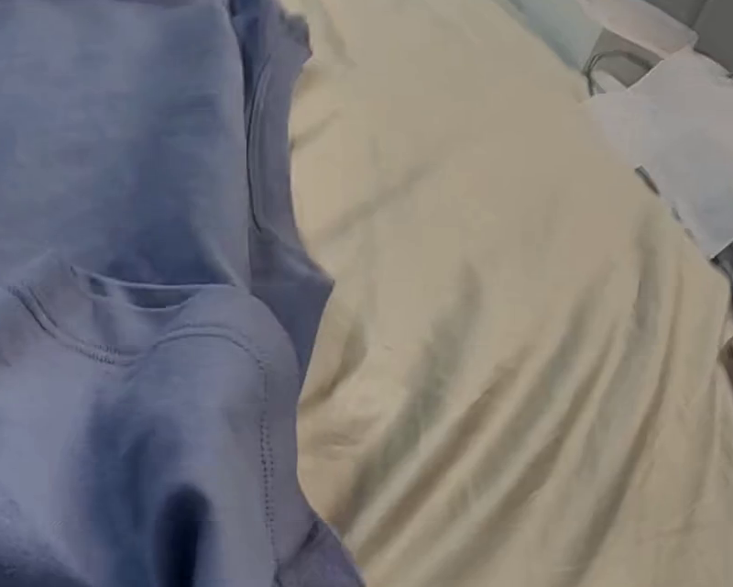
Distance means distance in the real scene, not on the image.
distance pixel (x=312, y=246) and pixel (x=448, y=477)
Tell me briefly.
About 9.9 cm.
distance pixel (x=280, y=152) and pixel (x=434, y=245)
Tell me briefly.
About 7.9 cm.
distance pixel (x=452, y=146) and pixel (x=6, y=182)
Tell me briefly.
About 22.5 cm.
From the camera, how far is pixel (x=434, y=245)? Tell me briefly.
Maybe 22.7 cm.
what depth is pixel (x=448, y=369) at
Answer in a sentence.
That's 18.5 cm.
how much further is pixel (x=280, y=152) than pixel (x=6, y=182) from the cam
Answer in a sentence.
Pixel (x=280, y=152) sits 5.4 cm further back.
